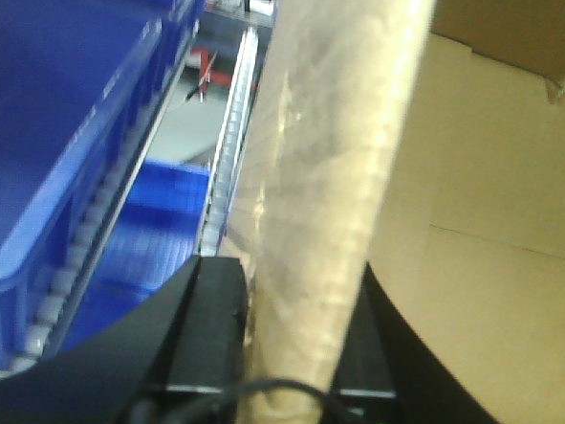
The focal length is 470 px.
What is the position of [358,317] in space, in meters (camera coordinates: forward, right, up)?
(0.087, 0.014, -0.019)

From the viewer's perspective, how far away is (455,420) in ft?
0.222

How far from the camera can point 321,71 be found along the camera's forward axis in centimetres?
8.8

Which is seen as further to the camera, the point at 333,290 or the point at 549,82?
the point at 549,82

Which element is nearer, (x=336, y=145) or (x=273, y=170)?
(x=336, y=145)

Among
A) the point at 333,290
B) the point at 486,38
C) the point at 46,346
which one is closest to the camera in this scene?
the point at 333,290

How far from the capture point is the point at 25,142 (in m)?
0.621

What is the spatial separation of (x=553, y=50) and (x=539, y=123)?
0.055 meters

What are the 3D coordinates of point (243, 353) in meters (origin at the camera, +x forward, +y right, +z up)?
(0.092, -0.008, -0.027)

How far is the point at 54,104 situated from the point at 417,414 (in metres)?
0.716

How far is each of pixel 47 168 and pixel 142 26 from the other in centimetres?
23.6

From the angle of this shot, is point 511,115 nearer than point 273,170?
No

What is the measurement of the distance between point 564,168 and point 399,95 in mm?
351

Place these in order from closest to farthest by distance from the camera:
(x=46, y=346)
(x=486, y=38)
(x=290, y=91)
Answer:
(x=290, y=91) → (x=486, y=38) → (x=46, y=346)

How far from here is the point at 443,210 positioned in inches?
13.40

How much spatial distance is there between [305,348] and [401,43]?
45mm

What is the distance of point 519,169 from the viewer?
0.346 m

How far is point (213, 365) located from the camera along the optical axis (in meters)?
0.080

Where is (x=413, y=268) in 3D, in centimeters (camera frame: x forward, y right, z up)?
(33.2, 9.0, -3.9)

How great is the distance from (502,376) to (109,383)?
1.124 ft

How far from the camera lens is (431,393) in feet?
0.240

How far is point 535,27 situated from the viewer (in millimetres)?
297

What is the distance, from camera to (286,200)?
9.6 cm
